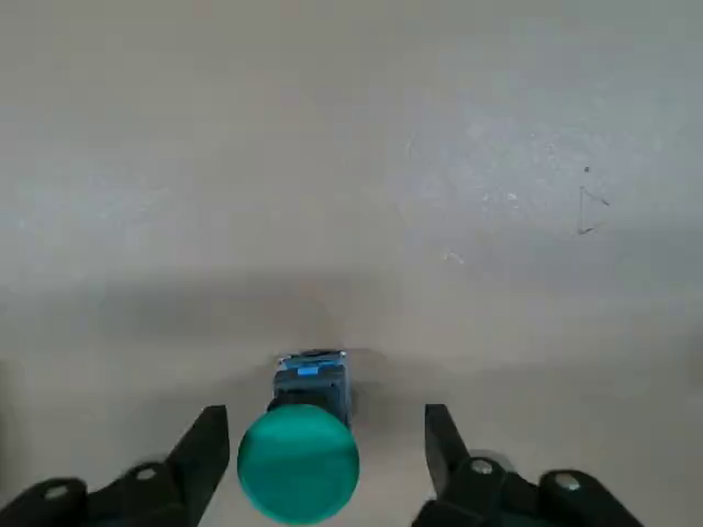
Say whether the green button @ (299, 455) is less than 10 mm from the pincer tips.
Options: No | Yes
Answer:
No
